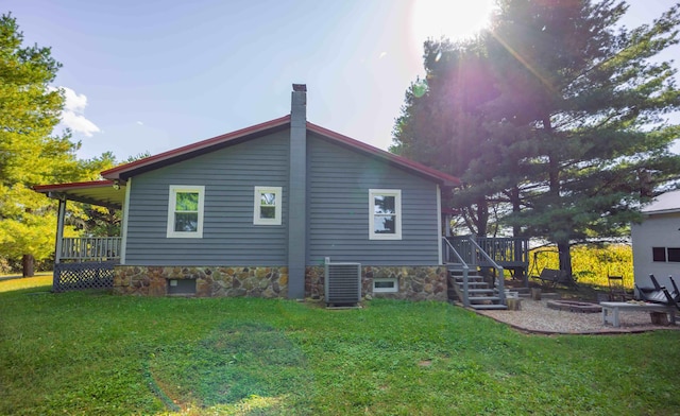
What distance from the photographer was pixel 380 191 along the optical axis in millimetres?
9391

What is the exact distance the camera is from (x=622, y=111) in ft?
40.0

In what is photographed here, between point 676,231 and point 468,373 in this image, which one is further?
point 676,231

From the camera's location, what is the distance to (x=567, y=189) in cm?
1276

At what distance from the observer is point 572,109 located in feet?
40.0

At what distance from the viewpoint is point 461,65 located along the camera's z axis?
596 inches

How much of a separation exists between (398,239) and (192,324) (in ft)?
18.1

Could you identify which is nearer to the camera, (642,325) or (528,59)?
(642,325)

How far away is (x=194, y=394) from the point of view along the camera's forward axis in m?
3.28

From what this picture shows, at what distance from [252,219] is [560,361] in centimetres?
699

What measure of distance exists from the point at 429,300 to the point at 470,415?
605 centimetres

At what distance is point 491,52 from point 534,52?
1.54m

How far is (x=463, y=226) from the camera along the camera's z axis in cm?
1991

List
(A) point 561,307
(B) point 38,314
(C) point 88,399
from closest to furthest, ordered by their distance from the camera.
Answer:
(C) point 88,399 → (B) point 38,314 → (A) point 561,307

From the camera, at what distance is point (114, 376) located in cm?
358

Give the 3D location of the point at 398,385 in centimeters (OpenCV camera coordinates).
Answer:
(60, 181, 350)

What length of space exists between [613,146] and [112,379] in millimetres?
14417

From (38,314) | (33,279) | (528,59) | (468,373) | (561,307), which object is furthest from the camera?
(33,279)

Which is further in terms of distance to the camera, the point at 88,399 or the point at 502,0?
the point at 502,0

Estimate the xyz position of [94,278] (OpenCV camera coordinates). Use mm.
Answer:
(-7416, 2130, 10391)

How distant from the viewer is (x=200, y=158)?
29.4 ft

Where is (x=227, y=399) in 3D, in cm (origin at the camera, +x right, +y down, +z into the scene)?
(-104, 178, 320)

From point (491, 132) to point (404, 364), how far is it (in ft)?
38.0
